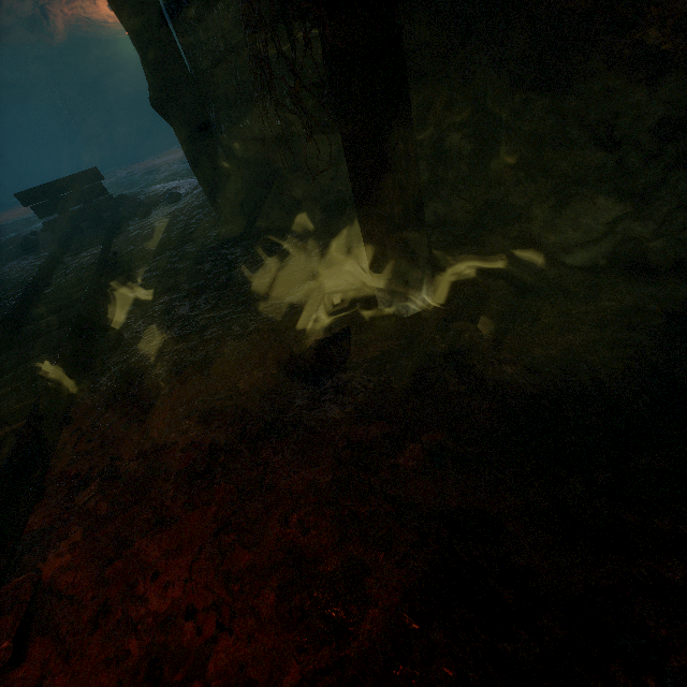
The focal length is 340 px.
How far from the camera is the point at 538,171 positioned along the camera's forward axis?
1673 mm

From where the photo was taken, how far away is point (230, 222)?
3.38 metres

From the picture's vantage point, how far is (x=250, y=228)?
3301 mm

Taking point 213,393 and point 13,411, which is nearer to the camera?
point 213,393

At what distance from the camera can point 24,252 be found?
18.3 feet

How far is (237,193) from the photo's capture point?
3223mm

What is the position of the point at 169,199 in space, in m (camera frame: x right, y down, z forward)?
(-2.94, -2.43, 5.79)

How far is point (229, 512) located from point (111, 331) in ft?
6.81

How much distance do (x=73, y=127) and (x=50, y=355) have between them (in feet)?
89.5

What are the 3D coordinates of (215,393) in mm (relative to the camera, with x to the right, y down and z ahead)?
(-571, 222, 1529)

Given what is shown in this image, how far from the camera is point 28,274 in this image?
167 inches

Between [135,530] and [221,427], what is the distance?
0.41 m

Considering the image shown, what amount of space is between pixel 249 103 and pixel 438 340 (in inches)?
88.0

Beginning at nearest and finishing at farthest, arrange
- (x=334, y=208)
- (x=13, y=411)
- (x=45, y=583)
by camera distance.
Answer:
(x=45, y=583), (x=13, y=411), (x=334, y=208)

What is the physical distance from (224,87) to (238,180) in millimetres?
711

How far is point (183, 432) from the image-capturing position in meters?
1.38

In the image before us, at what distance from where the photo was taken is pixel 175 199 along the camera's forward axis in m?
5.70

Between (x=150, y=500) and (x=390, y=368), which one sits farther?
(x=390, y=368)

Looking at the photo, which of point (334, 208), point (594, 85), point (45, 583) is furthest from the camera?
point (334, 208)

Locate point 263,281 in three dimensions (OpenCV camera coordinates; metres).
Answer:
(-0.59, -0.46, 2.54)

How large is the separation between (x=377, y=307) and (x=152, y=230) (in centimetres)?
361

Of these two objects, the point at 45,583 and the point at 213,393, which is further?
the point at 213,393

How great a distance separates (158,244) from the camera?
3818 millimetres
